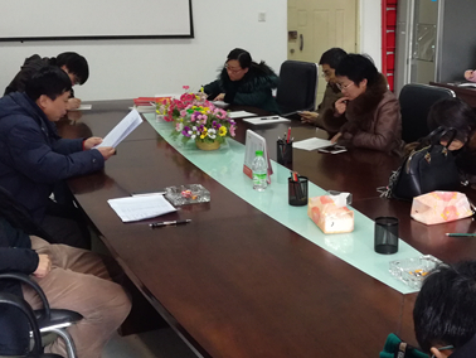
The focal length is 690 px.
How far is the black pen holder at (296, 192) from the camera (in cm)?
283.7
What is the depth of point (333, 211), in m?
2.564
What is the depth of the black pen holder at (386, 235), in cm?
224.1
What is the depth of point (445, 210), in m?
2.665
